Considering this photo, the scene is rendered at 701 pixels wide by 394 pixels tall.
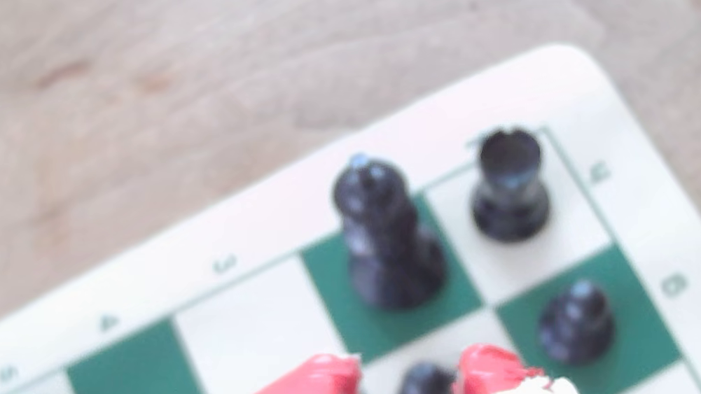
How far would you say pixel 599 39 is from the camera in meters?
0.24

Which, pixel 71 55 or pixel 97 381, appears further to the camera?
pixel 71 55

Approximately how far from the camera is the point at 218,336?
0.23m

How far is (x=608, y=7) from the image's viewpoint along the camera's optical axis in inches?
9.66

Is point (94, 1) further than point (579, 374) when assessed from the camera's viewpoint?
Yes

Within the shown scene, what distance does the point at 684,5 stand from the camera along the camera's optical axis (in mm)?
241

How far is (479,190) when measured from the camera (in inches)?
8.50

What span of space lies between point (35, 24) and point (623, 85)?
7.77 inches

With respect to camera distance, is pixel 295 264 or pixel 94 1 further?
pixel 94 1

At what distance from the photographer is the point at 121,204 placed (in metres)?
0.25

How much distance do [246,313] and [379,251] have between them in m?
0.05

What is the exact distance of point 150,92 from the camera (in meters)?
0.26

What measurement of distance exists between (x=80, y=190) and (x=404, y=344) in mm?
109

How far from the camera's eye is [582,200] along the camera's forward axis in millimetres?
223

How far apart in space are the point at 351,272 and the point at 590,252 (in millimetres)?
62

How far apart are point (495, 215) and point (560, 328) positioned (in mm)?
33

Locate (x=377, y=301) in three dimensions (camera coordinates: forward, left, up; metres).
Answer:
(0.217, -0.007, -0.026)

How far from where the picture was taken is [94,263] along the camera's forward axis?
9.54 inches

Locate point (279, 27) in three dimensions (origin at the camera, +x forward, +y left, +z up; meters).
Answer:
(0.262, 0.022, 0.052)

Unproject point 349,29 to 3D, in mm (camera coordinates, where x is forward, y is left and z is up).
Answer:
(257, 0, 50)
